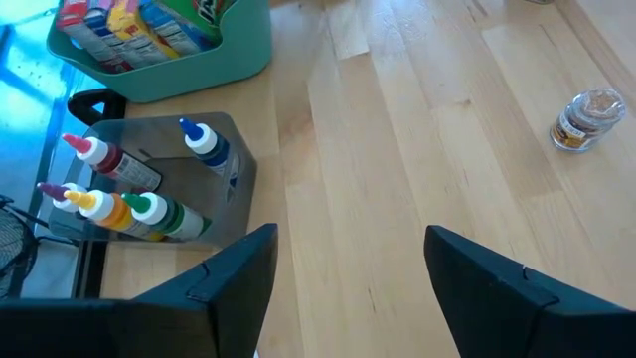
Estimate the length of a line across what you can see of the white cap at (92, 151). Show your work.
True size ≈ 2.7 cm
Edge pixels: (86, 162), (99, 140)
Size in pixels = √((99 - 86)² + (162 - 140)²) = 26 px
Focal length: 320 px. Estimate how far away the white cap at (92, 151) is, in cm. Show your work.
Depth = focal length × true size / size in pixels = 320 × 2.7 / 26 = 33.2 cm
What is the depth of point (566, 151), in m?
0.329
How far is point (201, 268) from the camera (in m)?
0.072
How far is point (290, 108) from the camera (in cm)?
43.0
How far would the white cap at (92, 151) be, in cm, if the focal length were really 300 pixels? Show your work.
Depth = focal length × true size / size in pixels = 300 × 2.7 / 26 = 31.2 cm
